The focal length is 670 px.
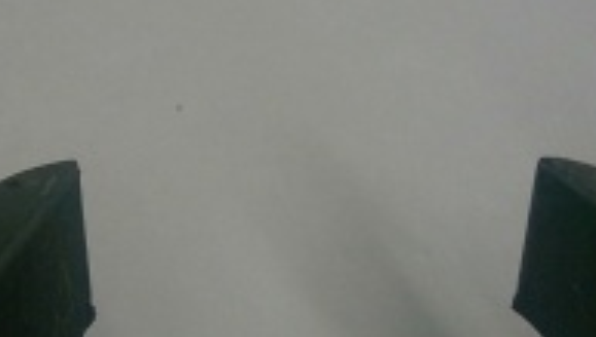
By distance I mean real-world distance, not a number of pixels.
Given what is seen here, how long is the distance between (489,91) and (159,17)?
0.100 m

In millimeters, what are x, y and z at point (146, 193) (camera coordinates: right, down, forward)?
(-40, 7, 177)

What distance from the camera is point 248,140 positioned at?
7.05 inches

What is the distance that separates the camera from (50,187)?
0.093 m

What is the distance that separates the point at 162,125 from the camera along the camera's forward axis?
0.612ft

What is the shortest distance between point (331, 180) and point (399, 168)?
0.055 ft

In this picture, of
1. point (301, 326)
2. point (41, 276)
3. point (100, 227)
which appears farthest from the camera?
point (100, 227)

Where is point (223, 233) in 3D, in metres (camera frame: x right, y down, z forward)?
(-0.019, 0.016, 0.167)

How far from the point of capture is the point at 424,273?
153 mm

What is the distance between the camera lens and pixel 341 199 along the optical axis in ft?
0.543

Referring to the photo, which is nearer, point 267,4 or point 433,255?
point 433,255

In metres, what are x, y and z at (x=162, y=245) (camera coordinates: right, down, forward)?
(-0.035, 0.020, 0.168)

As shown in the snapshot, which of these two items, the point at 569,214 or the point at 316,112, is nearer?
the point at 569,214

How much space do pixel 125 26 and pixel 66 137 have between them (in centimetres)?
4.1

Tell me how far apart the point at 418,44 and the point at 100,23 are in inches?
3.87

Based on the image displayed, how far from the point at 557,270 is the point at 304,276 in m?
0.071

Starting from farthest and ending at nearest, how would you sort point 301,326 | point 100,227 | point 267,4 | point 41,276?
point 267,4
point 100,227
point 301,326
point 41,276

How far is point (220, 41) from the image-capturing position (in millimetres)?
197

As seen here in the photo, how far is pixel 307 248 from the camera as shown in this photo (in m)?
0.161

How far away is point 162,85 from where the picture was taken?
0.193m

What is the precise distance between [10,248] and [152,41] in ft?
0.443

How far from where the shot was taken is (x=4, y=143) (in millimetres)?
194

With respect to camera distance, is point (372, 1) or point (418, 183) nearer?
point (418, 183)
